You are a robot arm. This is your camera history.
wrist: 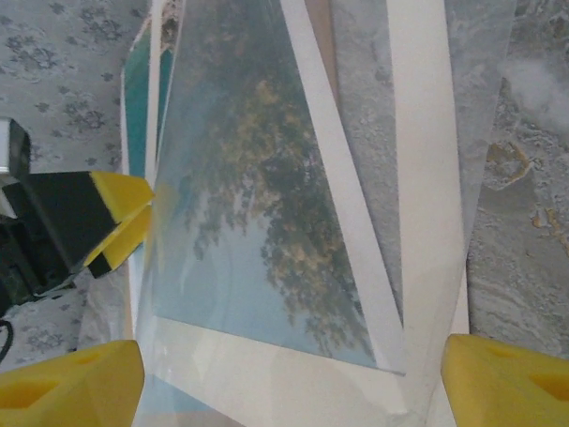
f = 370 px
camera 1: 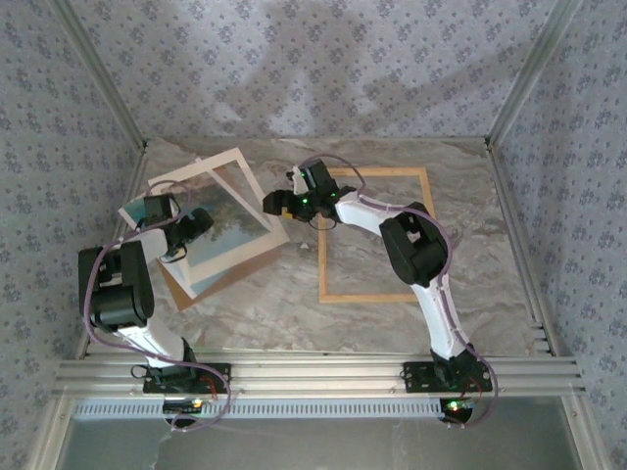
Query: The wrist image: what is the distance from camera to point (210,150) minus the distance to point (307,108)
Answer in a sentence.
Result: Along the optical axis, point (210,150) is offset behind point (307,108) by 0.075 metres.
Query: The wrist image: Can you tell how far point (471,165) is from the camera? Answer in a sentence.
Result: From the lens, point (471,165) is about 0.129 metres away.
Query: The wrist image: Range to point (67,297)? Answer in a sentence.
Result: Along the camera's viewing axis, point (67,297) is 0.552 metres out.
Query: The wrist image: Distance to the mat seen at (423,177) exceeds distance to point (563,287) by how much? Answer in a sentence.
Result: The offset in depth of the mat seen at (423,177) relative to point (563,287) is 0.037 metres.
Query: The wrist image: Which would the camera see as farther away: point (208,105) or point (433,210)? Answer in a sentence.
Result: When point (208,105) and point (433,210) are compared by camera distance, the farther is point (208,105).
